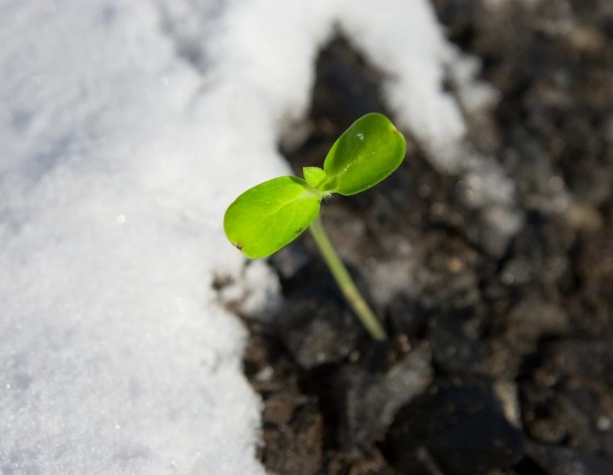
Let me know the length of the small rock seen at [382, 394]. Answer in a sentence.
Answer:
The estimated length of the small rock seen at [382, 394] is 2.8 cm.
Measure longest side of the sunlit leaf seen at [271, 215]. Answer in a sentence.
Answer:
A ruler laid along the sunlit leaf seen at [271, 215] would read about 1.9 cm.
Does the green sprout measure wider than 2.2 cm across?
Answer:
Yes.
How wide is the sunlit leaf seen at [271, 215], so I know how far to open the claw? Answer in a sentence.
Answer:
The span of the sunlit leaf seen at [271, 215] from edge to edge is 1.3 cm.
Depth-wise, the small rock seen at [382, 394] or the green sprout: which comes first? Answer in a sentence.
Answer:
The small rock seen at [382, 394] and the green sprout differ in depth, and the closer of them is the green sprout.
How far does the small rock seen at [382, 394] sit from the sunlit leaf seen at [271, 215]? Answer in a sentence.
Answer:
The direct distance between the sunlit leaf seen at [271, 215] and the small rock seen at [382, 394] works out to 6.0 cm.
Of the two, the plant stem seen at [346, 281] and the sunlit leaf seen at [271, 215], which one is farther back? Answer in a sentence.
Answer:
Given the plant stem seen at [346, 281] and the sunlit leaf seen at [271, 215], the farther one from the lens is the plant stem.
